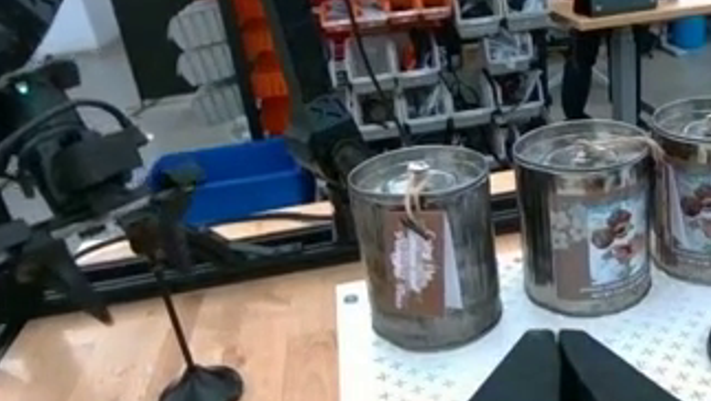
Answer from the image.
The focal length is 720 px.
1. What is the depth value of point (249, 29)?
275 centimetres.
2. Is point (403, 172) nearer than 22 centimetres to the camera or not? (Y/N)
N.
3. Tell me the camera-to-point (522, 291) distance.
43 centimetres.
